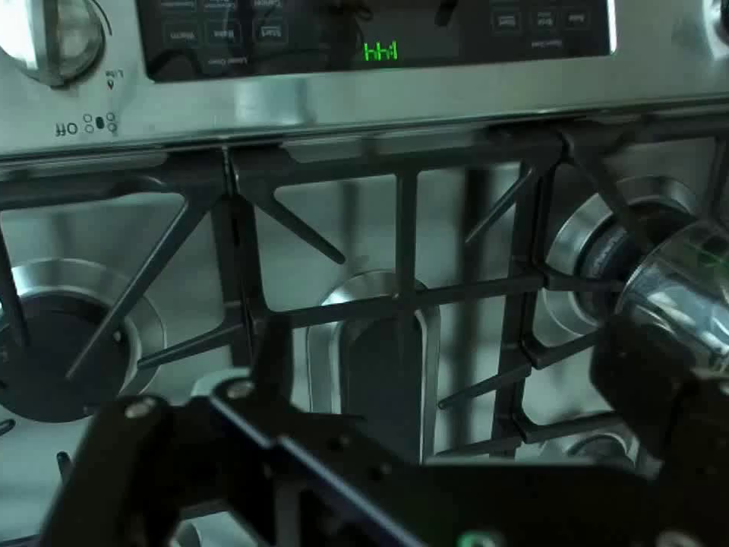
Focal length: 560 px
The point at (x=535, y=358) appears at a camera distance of 48.1 centimeters.
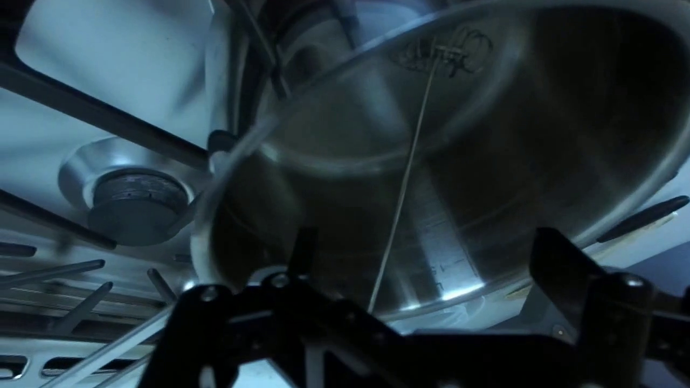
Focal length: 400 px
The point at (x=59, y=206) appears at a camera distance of 32.7 centimeters.
